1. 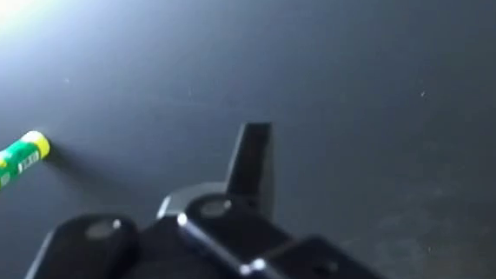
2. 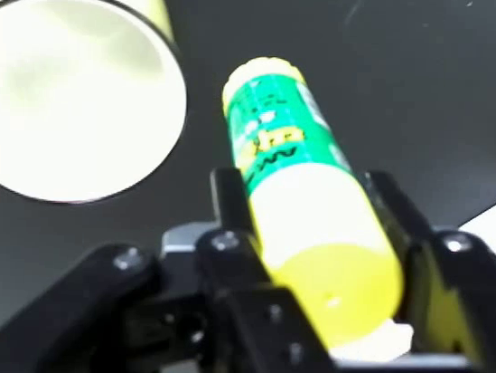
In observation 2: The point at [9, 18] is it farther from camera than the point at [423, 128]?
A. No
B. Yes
A
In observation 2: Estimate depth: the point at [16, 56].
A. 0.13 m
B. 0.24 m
B
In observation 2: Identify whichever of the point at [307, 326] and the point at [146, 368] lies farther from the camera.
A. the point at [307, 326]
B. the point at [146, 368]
B
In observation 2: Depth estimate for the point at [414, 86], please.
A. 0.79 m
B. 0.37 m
B
